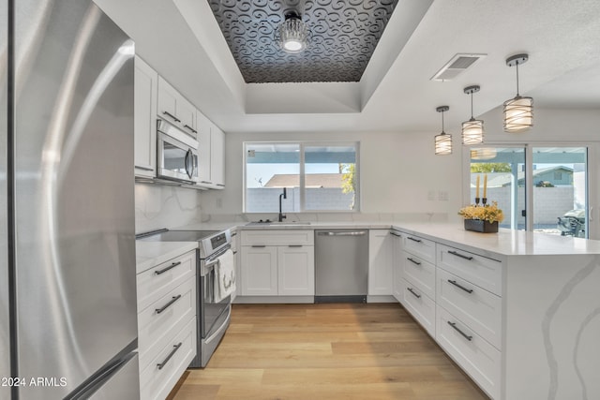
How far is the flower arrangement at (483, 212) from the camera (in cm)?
208.4
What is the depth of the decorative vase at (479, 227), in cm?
208.8
